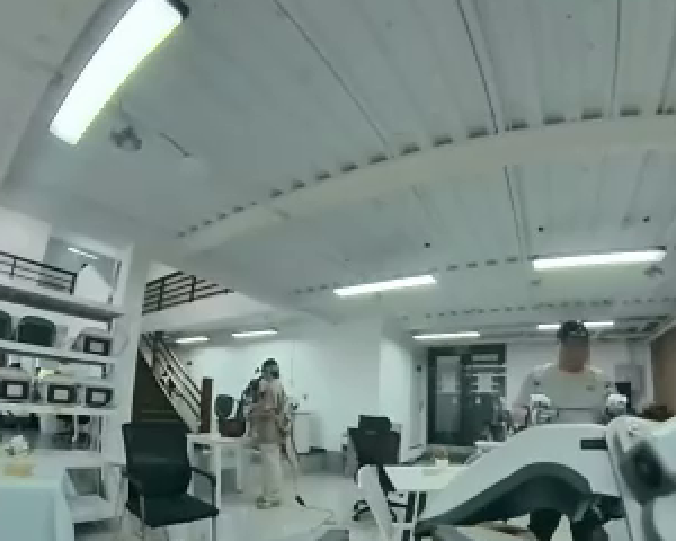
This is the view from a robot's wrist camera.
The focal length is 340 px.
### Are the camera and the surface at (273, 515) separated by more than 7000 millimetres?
no

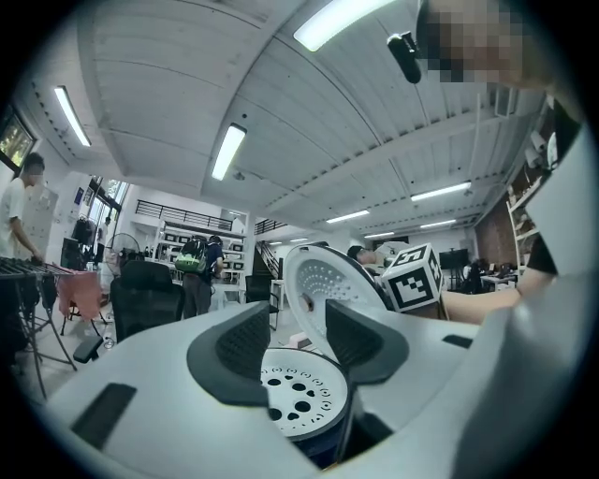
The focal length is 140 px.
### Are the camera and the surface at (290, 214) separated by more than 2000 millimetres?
yes

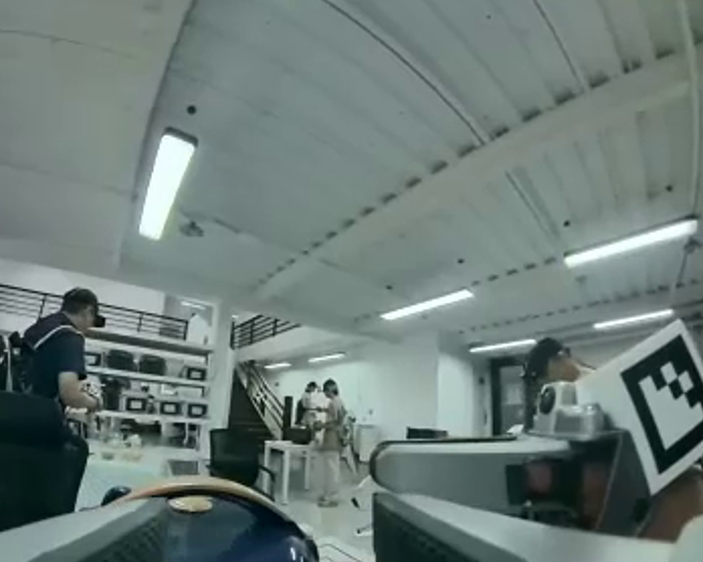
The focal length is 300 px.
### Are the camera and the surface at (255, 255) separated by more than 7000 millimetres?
no

